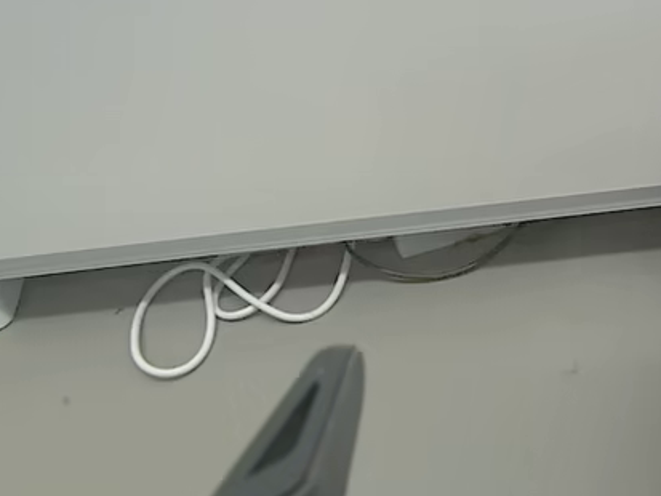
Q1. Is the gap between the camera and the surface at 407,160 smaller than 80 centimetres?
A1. Yep.

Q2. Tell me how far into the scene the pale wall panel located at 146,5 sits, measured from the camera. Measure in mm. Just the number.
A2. 611

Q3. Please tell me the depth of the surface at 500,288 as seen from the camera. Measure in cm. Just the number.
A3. 69.1

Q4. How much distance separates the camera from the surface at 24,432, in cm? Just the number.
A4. 69.5

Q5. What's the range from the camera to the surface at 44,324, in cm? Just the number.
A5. 82.1

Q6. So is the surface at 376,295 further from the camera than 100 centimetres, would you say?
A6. Nope.

